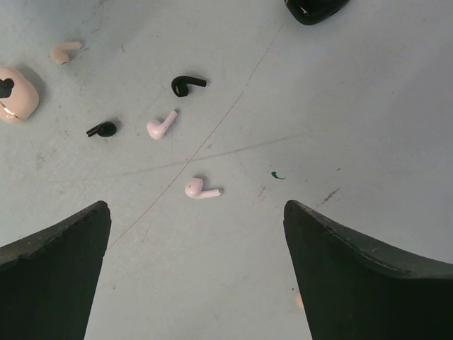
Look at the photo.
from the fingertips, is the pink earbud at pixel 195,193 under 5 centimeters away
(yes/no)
no
